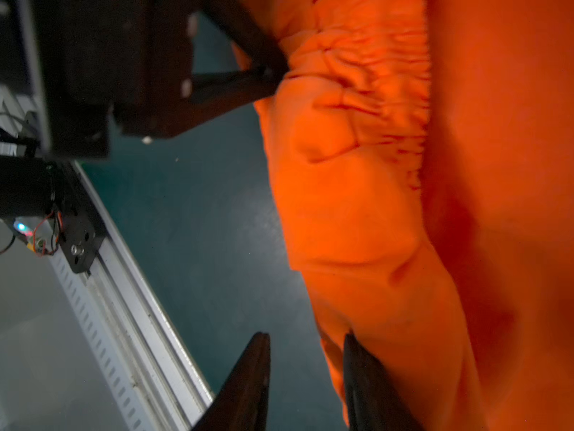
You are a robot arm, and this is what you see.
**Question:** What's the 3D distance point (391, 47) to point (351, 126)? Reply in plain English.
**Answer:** The straight-line distance between point (391, 47) and point (351, 126) is 3.9 cm.

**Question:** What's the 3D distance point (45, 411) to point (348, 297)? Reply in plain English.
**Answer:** The straight-line distance between point (45, 411) and point (348, 297) is 49.8 cm.

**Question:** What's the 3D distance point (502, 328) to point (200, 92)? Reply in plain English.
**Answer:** The straight-line distance between point (502, 328) and point (200, 92) is 17.6 cm.

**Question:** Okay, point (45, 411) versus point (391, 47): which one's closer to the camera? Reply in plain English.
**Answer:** Checking point (45, 411) against point (391, 47), the one with less depth is point (391, 47).

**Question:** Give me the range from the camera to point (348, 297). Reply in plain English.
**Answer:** Looking through the camera, point (348, 297) is about 9.3 cm away.

